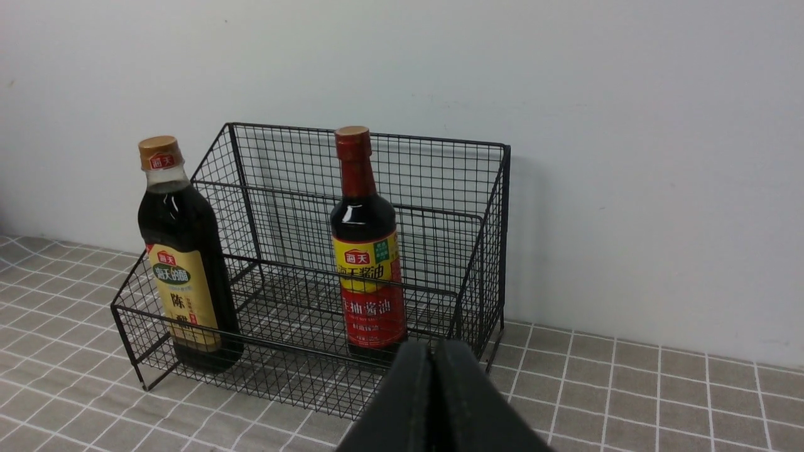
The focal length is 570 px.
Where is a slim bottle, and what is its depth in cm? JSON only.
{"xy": [177, 215], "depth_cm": 53.1}
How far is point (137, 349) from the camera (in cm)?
71.7
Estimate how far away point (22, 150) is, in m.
0.927
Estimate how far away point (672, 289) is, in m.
0.633
